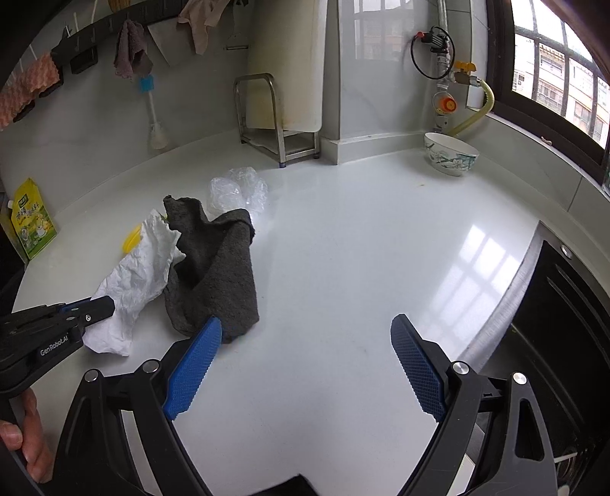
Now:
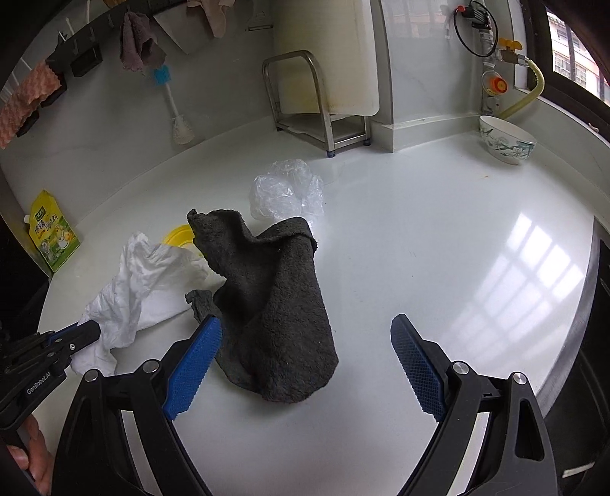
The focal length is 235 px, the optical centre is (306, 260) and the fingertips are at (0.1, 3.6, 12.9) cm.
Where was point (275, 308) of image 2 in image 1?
[215, 270]
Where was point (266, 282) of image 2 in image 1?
[212, 255]
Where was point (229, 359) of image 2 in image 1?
[176, 312]
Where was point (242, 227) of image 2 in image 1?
[200, 212]
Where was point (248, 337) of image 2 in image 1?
[193, 294]
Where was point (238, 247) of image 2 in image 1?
[195, 227]
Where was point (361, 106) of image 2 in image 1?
[307, 123]
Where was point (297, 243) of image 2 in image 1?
[237, 227]
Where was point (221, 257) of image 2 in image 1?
[182, 234]
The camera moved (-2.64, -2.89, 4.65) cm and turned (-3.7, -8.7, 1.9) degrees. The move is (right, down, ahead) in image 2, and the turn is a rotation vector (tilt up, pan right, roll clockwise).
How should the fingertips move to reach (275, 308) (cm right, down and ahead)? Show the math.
Same point in image 1: (215, 270)
Lens distortion: small
With the camera's turn undone = (215, 270) rotated by (3.7, 8.7, -1.9) degrees = (254, 257)
Parallax in y = 257 - 308 = -51 px
Pixels from centre = 257 - 260 = -3 px
Depth = (focal length * move down - pixels from centre * move ahead) / parallax = (235 * (-2.89) - (-3) * 4.65) / (-51) = (-679.15 - (-13.95)) / (-51) = -665.2 / (-51) = 13.0 cm
Right of the camera = (x - centre x) * depth / focal length = (275 - 306) * 13.0 / 235 = -1.7 cm
Down from the camera = (y - centre y) * depth / focal length = (308 - 260) * 13.0 / 235 = 2.7 cm
Offset = (right, down, depth) - fingertips = (-1.7, 2.7, 13.0) - (0.1, 3.6, 12.9) = (-1.8, -0.9, 0.1) cm
Between the fingers? yes
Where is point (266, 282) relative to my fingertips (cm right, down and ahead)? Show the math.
Same point in image 1: (212, 255)
Lens distortion: small
With the camera's turn undone = (212, 255) rotated by (3.7, 8.7, -1.9) degrees = (251, 243)
Parallax in y = 243 - 282 = -39 px
Pixels from centre = 243 - 260 = -17 px
Depth = (focal length * move down - pixels from centre * move ahead) / parallax = (235 * (-2.89) - (-17) * 4.65) / (-39) = (-679.15 - (-79.05)) / (-39) = -600.1 / (-39) = 15.4 cm
Right of the camera = (x - centre x) * depth / focal length = (266 - 306) * 15.4 / 235 = -2.6 cm
Down from the camera = (y - centre y) * depth / focal length = (282 - 260) * 15.4 / 235 = 1.4 cm
Offset = (right, down, depth) - fingertips = (-2.6, 1.4, 15.4) - (0.1, 3.6, 12.9) = (-2.7, -2.2, 2.5) cm
Between the fingers? no
